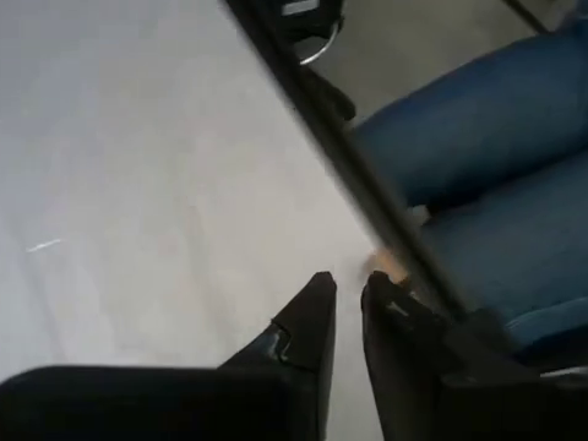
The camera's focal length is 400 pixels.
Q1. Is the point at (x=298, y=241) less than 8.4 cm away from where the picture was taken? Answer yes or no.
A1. no

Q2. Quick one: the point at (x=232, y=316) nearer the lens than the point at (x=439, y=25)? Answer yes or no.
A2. yes

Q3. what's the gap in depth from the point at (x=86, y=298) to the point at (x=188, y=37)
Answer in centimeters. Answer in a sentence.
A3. The point at (x=188, y=37) is farther by 6.2 cm.

